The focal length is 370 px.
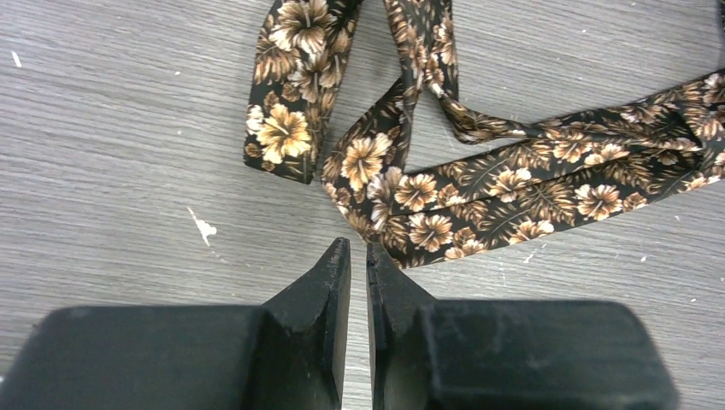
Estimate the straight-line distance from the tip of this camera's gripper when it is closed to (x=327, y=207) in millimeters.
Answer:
63

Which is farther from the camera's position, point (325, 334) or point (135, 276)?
point (135, 276)

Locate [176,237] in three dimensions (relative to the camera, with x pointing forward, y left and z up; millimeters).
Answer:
(201, 101, -17)

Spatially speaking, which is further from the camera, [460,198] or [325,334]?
[460,198]

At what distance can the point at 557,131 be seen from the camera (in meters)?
0.206

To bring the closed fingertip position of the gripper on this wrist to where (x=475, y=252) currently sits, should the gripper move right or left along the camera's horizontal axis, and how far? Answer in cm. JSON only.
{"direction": "right", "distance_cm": 7.0}

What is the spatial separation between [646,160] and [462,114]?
0.394 feet

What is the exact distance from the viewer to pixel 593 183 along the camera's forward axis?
21.3cm

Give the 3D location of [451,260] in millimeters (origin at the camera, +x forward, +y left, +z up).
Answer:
(221, -54, -32)

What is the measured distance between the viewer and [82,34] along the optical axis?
18.1 cm

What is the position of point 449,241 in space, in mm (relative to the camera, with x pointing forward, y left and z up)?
(211, -50, -19)

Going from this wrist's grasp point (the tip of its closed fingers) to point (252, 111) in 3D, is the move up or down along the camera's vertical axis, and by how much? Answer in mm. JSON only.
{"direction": "up", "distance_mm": 60}

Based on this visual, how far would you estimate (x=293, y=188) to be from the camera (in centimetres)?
20.4

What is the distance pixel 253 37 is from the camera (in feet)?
0.624

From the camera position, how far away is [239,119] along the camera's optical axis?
19.6 cm

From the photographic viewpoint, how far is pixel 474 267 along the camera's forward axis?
222 mm

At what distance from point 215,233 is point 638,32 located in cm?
26.7

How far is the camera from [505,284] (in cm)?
22.6

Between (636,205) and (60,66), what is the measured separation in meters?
0.324

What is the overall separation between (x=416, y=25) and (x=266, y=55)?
0.215 ft

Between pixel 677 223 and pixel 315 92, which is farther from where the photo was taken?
pixel 677 223

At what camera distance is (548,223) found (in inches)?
8.58

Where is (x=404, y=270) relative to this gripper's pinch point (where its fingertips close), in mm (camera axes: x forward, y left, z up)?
(68, -28, -19)

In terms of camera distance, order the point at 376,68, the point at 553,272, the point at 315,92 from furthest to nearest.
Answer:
1. the point at 553,272
2. the point at 376,68
3. the point at 315,92

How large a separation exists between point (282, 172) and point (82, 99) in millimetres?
111

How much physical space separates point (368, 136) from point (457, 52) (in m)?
0.081

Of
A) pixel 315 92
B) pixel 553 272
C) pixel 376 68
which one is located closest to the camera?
pixel 315 92
